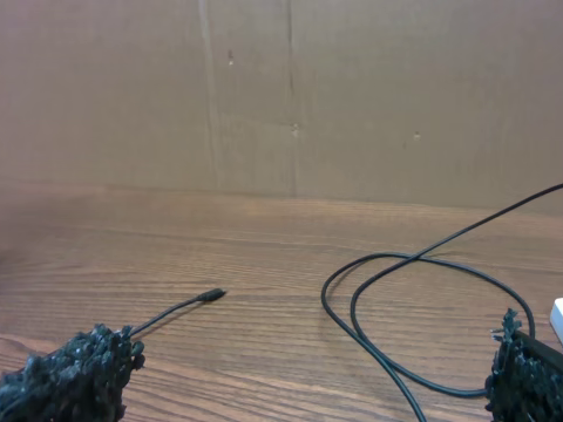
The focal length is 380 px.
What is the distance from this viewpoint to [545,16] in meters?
0.46

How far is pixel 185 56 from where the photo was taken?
24.66 inches

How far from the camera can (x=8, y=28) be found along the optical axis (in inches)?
27.57

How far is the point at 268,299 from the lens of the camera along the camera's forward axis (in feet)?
1.35

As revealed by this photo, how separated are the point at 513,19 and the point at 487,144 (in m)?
0.17

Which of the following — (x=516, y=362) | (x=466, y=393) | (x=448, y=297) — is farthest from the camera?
(x=448, y=297)

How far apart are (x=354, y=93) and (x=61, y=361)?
0.56m

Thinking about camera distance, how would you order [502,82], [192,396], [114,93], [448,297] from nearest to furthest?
[192,396] < [448,297] < [502,82] < [114,93]

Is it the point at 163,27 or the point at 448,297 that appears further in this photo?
the point at 163,27

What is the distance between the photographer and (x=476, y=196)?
0.57 metres

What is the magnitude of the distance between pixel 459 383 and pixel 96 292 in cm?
38.7

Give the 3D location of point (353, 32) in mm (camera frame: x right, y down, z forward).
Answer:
(105, -259, 540)

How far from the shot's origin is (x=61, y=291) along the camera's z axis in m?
0.46

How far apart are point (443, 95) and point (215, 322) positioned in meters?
0.44

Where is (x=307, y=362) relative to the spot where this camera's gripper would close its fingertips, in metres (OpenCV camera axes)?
(0.015, 0.097, 0.234)

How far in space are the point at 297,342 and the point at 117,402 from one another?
273mm

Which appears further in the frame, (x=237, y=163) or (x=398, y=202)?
(x=237, y=163)

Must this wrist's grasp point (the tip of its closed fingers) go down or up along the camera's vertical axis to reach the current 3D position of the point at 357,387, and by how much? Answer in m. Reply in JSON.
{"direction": "down", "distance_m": 0.108}

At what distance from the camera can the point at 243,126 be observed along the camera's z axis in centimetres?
64.4

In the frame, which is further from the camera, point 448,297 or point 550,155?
point 550,155

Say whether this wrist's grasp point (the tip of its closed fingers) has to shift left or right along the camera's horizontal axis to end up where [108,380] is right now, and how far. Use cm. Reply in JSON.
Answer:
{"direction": "left", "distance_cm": 4.7}

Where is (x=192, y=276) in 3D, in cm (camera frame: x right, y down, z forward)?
(-10.4, 7.7, 46.4)

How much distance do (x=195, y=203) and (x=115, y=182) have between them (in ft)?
0.66

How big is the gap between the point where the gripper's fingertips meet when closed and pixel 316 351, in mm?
264

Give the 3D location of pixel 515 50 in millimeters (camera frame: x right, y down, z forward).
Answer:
(319, -219, 488)

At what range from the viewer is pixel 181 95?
0.66 m

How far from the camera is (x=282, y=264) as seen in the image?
474 millimetres
